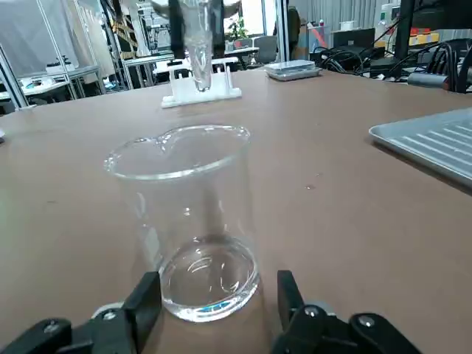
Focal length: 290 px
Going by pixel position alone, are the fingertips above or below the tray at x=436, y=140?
Below.
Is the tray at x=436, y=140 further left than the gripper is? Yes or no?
No.
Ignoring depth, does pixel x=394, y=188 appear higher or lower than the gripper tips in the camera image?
Higher.
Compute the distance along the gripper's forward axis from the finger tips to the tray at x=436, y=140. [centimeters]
19.9
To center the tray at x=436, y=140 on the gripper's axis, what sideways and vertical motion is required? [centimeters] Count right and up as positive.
25.0, 7.8
